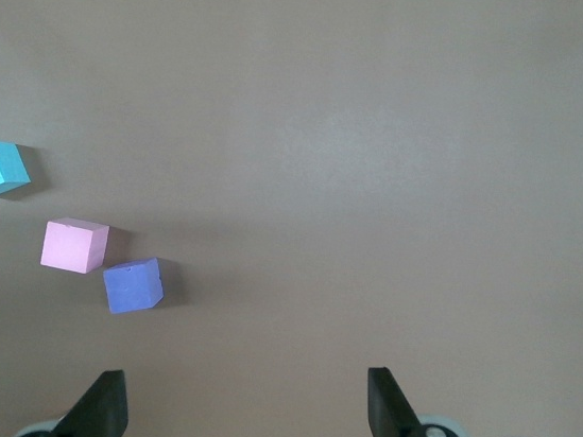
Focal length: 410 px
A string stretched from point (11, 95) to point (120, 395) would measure 590 mm.
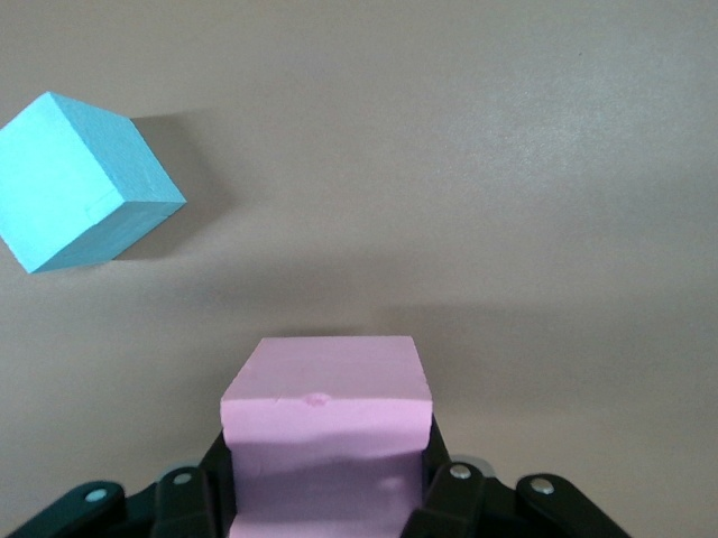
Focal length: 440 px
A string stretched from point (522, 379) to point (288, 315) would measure 140 mm.
